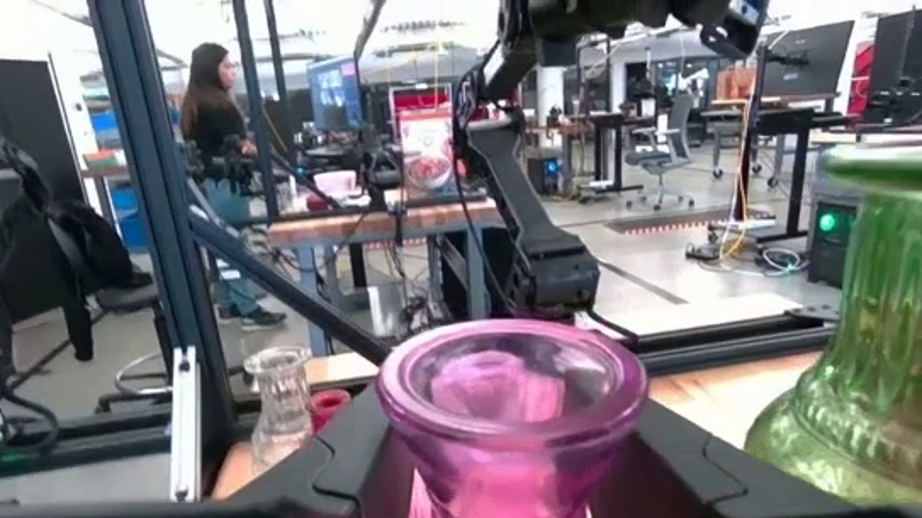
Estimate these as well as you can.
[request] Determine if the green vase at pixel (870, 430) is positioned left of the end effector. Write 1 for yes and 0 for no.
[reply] 0
